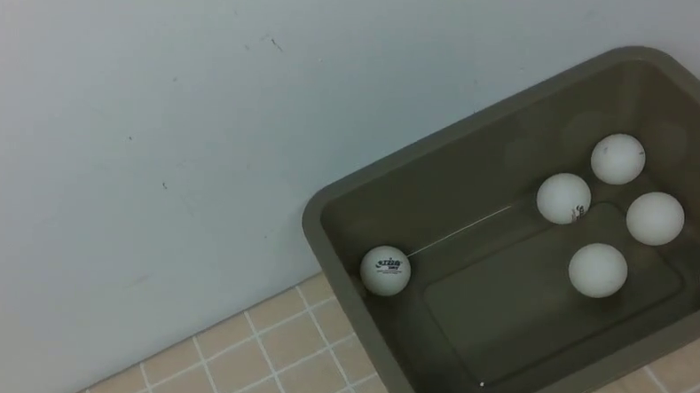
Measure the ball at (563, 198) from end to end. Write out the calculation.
Actual size ≈ 4.0 cm
Opposite edges: (537, 198), (590, 198)
Size in pixels = 590 − 537 = 53 px
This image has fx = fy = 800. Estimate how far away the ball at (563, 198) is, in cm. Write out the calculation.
Distance from the camera = focal length × actual size ÷ size in pixels = 800 × 4.0 ÷ 53 = 60.4 cm
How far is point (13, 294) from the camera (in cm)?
55.5
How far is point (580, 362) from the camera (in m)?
0.582
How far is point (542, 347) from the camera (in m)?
0.594
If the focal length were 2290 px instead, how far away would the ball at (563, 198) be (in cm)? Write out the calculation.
Distance from the camera = focal length × actual size ÷ size in pixels = 2290 × 4.0 ÷ 53 = 172.8 cm
